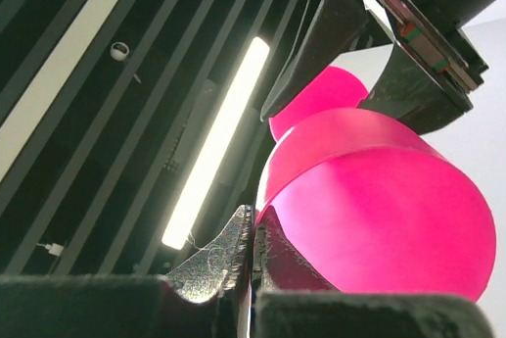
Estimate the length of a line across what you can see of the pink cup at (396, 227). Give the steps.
Actual size: about 9.5 cm
Opposite edges: (286, 135), (478, 296)
Size in the image = sqrt((478 - 286)^2 + (296 - 135)^2) = 251 px
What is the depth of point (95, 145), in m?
1.561
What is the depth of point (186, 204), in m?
1.712
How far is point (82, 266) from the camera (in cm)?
148.8
